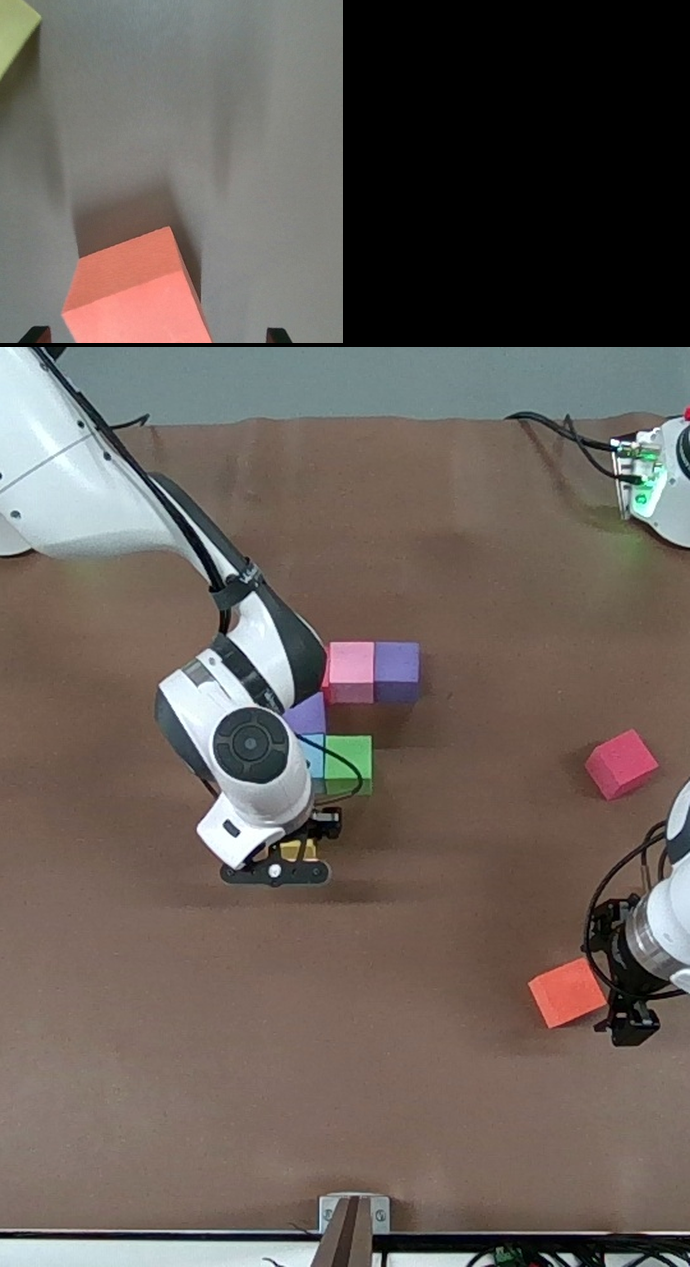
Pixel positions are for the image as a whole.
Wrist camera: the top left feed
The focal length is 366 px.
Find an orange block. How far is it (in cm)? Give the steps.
Location: (143, 318)
Opposite edges: (75, 341), (196, 296)
Apparent size = √((196 - 75)² + (341 - 296)²) = 129 px
Actual size ≈ 6.2 cm
Distance from the camera = focal length × actual size / apparent size = 366 × 6.2 / 129 = 17.6 cm
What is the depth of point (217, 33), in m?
0.191
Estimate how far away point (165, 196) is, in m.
0.216
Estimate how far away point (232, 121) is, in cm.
20.7
